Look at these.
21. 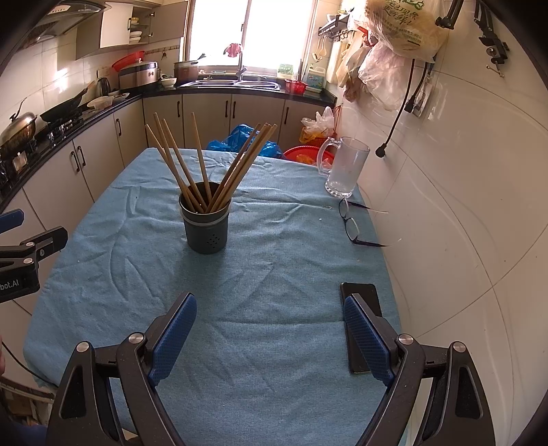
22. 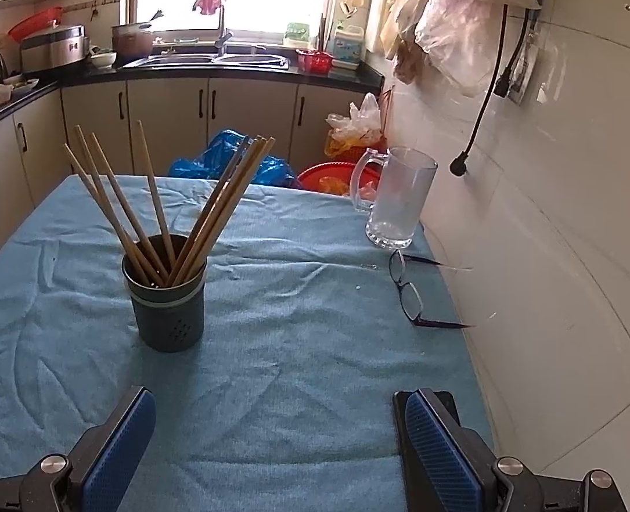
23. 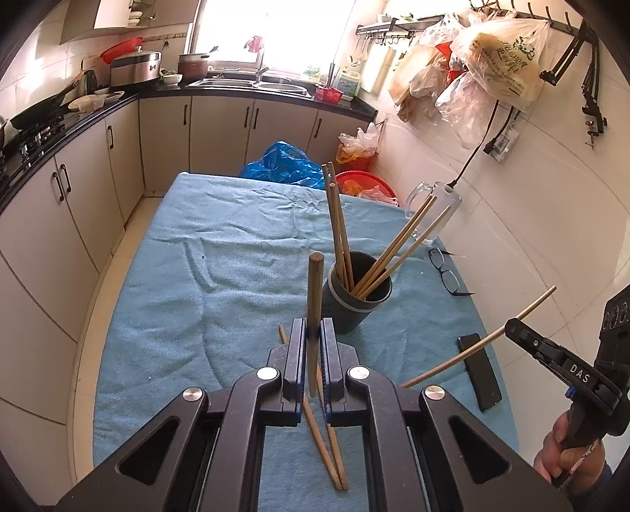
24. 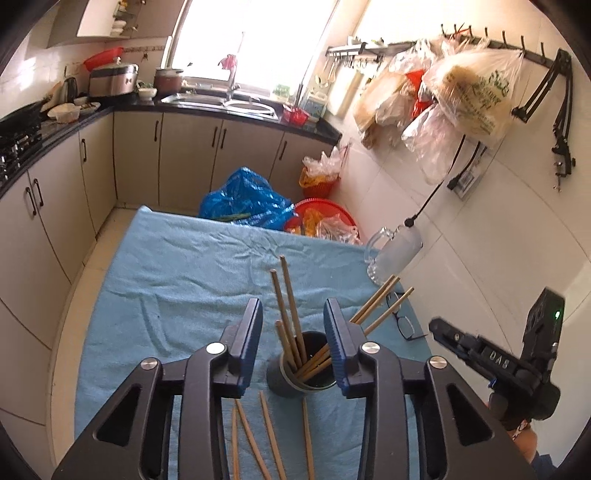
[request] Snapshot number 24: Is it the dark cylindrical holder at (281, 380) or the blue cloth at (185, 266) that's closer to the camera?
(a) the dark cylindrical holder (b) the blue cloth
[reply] (a) the dark cylindrical holder
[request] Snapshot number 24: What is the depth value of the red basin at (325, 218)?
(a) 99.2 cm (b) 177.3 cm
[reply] (a) 99.2 cm
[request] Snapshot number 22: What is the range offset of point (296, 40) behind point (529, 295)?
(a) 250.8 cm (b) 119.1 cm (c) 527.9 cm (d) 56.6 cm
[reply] (b) 119.1 cm
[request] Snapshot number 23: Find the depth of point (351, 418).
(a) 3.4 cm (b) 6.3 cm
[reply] (b) 6.3 cm
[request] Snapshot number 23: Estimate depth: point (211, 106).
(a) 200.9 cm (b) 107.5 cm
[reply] (b) 107.5 cm
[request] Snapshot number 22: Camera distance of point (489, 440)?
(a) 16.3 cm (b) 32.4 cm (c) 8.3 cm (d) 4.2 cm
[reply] (b) 32.4 cm
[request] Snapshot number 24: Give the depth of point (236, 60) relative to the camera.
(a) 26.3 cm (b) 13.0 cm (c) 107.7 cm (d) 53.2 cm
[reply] (c) 107.7 cm
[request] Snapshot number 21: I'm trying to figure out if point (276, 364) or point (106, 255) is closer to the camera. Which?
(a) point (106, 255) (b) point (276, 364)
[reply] (b) point (276, 364)
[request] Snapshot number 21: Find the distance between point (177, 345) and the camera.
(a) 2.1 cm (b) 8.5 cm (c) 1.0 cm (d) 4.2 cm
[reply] (b) 8.5 cm
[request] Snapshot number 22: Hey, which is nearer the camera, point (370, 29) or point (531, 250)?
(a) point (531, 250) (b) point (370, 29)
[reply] (a) point (531, 250)
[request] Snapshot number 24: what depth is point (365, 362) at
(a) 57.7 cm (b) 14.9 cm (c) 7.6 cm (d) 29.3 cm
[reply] (c) 7.6 cm
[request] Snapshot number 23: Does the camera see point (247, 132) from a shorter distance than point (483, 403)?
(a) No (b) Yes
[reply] (a) No
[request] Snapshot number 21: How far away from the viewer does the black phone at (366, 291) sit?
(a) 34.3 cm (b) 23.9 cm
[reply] (a) 34.3 cm
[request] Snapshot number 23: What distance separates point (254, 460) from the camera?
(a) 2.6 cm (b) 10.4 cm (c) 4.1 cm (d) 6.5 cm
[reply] (c) 4.1 cm
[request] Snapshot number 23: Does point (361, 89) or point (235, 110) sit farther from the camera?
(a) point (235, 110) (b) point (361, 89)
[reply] (b) point (361, 89)
